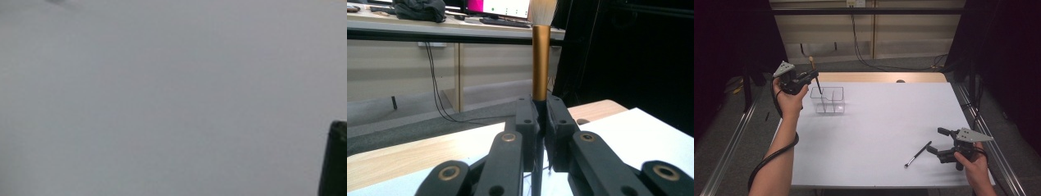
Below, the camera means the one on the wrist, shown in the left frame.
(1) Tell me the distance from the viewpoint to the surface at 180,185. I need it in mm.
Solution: Approximately 194 mm.
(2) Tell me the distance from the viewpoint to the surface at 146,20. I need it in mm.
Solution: Approximately 370 mm.
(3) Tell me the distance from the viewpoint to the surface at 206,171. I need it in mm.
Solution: Approximately 203 mm.
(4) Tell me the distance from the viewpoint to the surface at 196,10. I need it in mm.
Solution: Approximately 388 mm.
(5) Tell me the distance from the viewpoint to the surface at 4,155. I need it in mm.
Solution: Approximately 211 mm.
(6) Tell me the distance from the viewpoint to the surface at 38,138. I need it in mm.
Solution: Approximately 224 mm.
